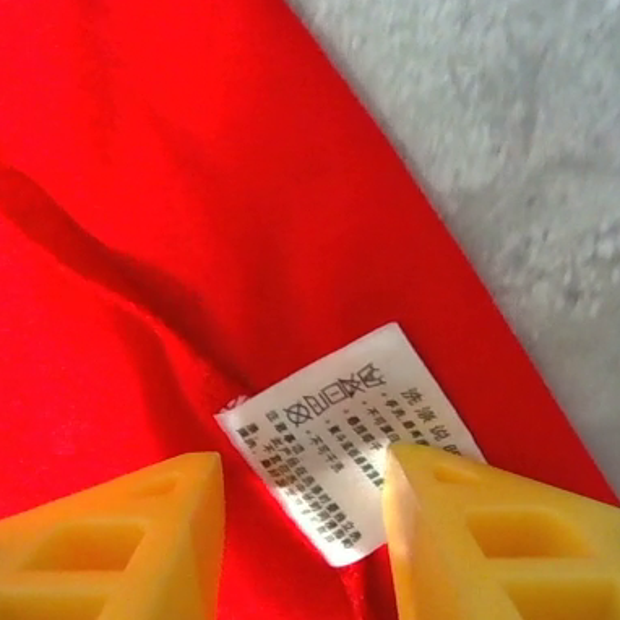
Looking at this photo's reflection in a mirror, which side of the picture is the cloth at pixel (91, 197) on, left or right? -> Right.
Which direction, left or right, would a camera pan that heads away from the cloth at pixel (91, 197)? -> Right.
